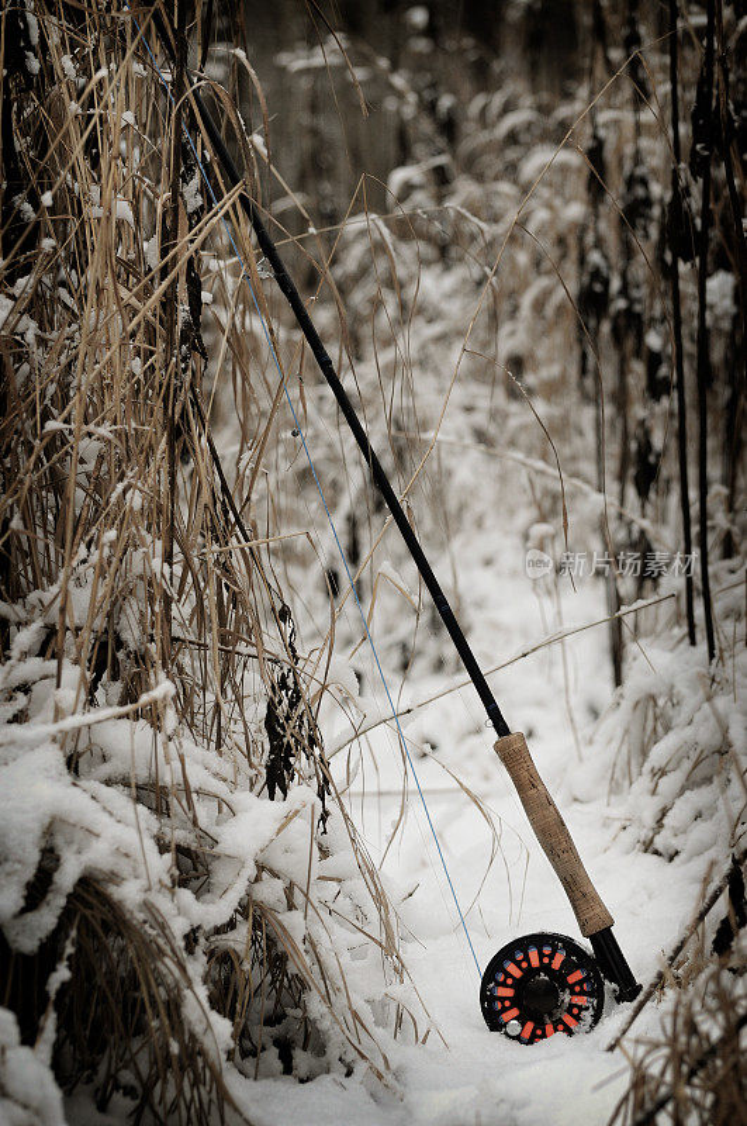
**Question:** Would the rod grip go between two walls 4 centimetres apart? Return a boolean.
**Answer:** true

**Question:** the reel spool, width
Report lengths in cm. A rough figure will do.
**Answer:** 10

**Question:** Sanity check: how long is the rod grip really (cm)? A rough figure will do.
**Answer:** 18

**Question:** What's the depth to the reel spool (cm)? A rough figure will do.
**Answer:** 103

